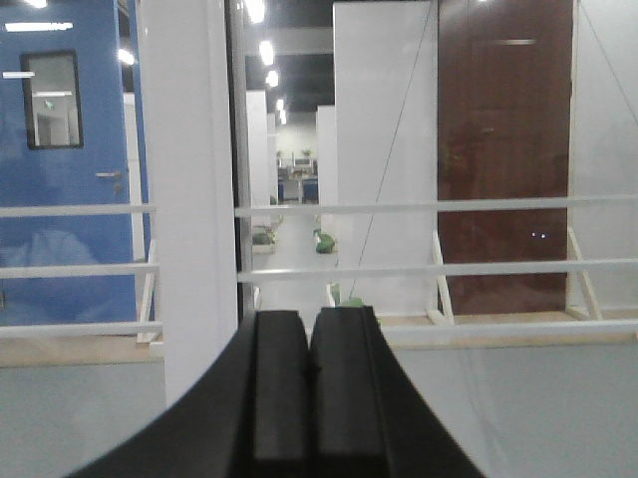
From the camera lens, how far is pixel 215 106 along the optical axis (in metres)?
0.478

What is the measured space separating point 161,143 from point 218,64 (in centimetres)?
9.6

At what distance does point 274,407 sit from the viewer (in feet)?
0.268

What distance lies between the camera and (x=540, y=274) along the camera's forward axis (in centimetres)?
54.2

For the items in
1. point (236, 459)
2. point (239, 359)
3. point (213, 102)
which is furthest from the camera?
point (213, 102)

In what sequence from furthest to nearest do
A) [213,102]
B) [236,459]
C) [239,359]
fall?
[213,102]
[239,359]
[236,459]

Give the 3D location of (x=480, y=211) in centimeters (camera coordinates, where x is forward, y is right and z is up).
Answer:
(52.3, 18.5, 0.6)

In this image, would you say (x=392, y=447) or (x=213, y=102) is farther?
(x=213, y=102)

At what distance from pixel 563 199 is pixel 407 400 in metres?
0.523

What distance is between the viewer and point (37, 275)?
0.554m

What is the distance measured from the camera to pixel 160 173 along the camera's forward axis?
19.71 inches

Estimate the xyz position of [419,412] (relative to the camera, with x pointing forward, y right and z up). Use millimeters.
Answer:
(78, 18, -31)

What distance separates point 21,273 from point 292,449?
0.578 meters

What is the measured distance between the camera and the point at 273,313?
10.8 cm

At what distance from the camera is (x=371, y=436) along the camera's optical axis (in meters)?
0.073

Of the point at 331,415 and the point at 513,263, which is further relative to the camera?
the point at 513,263

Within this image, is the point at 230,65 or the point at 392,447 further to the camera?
the point at 230,65

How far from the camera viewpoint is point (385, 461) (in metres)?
0.068

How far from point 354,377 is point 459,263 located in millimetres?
473

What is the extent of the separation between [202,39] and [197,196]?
5.80 inches

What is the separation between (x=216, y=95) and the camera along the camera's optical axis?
18.85 inches

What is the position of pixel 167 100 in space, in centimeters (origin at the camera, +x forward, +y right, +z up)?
(49.0, -13.7, 11.6)

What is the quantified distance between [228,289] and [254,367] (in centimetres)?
40.7
